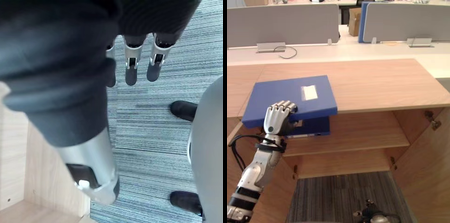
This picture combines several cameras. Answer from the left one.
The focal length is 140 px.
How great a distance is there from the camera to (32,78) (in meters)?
0.046

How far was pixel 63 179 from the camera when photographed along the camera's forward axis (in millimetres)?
628

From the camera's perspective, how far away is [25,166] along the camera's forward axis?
718mm

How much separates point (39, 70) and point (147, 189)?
63.7 centimetres

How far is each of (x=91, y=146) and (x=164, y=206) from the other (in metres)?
0.628

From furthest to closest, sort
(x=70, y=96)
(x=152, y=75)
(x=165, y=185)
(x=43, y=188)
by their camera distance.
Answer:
1. (x=43, y=188)
2. (x=165, y=185)
3. (x=152, y=75)
4. (x=70, y=96)

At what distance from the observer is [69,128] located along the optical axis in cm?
5.4

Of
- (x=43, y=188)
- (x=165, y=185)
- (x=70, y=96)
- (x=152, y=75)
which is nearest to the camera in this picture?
(x=70, y=96)

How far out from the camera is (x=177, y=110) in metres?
0.528

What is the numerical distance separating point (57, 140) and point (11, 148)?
30.05 inches

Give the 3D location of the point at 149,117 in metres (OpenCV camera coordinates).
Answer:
(0.160, 0.024, 0.584)

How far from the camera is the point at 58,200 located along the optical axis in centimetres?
62.6

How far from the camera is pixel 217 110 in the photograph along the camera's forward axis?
16.8 centimetres

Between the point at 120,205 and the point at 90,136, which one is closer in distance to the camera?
the point at 90,136

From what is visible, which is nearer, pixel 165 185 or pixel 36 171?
pixel 165 185

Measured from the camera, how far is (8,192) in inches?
25.14

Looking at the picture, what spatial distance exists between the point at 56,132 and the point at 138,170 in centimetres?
59.7

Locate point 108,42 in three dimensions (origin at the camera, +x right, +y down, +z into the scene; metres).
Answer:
(-0.001, -0.026, 0.053)

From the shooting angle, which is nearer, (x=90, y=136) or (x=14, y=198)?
(x=90, y=136)

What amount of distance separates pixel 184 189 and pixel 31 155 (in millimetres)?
708

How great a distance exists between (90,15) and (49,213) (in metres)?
0.764

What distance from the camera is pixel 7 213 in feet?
1.904

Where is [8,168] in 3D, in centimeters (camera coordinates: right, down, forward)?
(-47.0, 26.1, 64.5)
